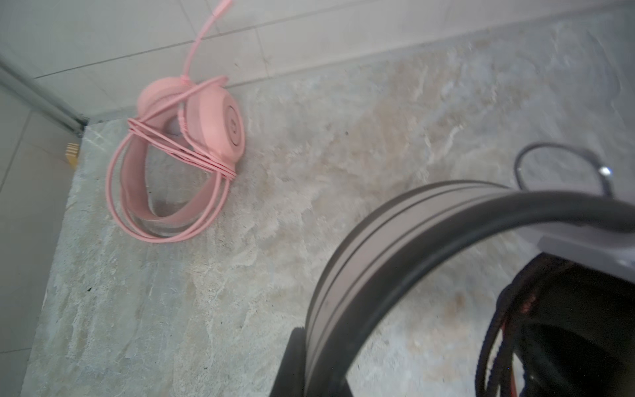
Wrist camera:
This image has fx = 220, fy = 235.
Operator: what depth is point 81,40 at
In cm, please. Reply in plain English.
Robot: Roughly 34 centimetres.
Operator: Point 499,255 closer than point 250,120?
Robot: Yes.
Operator: What is the direct line distance between point 81,40 and point 46,283 (cm)? Reply in plain English.
Robot: The distance is about 35 centimetres.
Operator: distance between point 250,120 and point 272,205 (cm)? Reply in plain English.
Robot: Roughly 16 centimetres in a straight line.
Operator: What's the depth to point 272,205 (cm)? Reply in plain English.
Robot: It's roughly 33 centimetres from the lens.
Operator: How far is point 210,201 from me, looking through this camera (cm)? Reply in plain English.
Robot: I'd say 30 centimetres.
